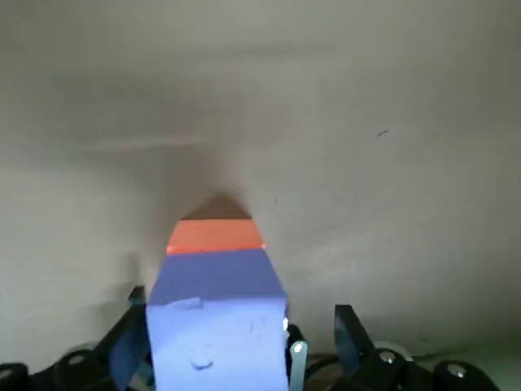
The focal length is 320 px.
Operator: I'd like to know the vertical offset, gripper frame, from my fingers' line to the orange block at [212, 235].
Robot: Up 2.3 centimetres.
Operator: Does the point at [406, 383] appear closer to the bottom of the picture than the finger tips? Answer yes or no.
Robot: Yes.
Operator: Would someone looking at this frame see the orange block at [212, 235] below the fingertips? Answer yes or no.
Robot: No.
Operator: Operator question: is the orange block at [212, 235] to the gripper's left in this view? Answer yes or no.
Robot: Yes.
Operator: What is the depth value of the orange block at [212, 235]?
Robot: 20.5 centimetres.
